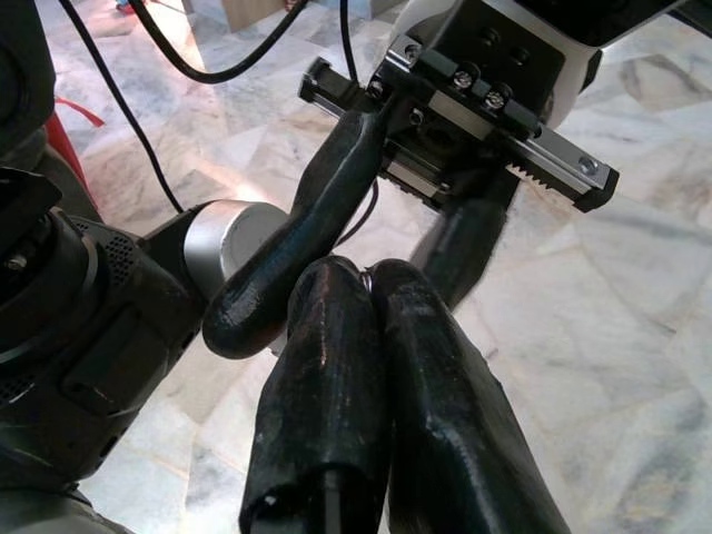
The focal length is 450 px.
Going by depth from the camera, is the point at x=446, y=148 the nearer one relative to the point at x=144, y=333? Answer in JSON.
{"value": true}
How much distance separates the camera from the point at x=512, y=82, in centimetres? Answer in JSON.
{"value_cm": 11.9}
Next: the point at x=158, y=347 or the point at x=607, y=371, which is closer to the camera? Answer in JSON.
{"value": "point at x=158, y=347"}
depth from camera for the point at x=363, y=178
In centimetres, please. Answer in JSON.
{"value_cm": 12.5}
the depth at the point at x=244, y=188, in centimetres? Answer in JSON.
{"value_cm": 134.5}
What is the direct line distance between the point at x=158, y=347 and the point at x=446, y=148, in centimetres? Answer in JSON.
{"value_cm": 20.5}
